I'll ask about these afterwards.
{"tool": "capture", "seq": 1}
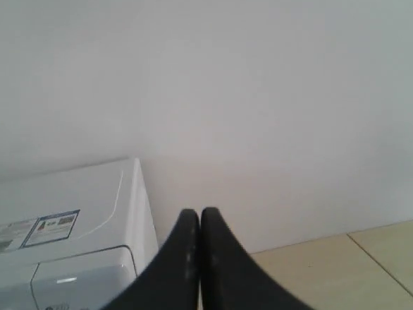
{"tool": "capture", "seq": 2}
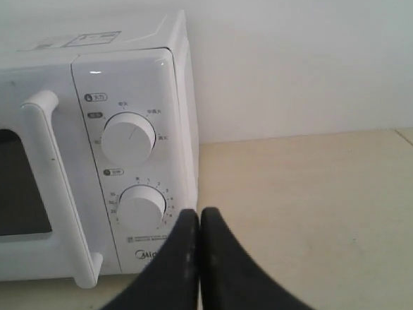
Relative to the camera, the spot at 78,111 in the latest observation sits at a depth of 11.5 inches.
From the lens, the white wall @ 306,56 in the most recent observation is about 23.2 inches away.
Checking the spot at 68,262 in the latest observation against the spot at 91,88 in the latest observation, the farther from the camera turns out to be the spot at 68,262 in the latest observation.
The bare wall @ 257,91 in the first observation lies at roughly 23.1 inches from the camera.
